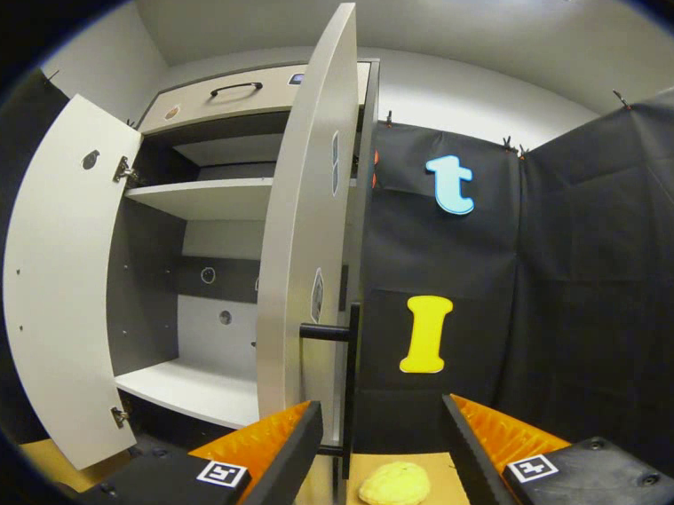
depth of the spot at x=166, y=192: 47.3 centimeters
the spot at x=501, y=299 / the spot at x=517, y=136 distance: 105.9 centimeters
the spot at x=517, y=136 depth (from camera): 120.2 centimeters
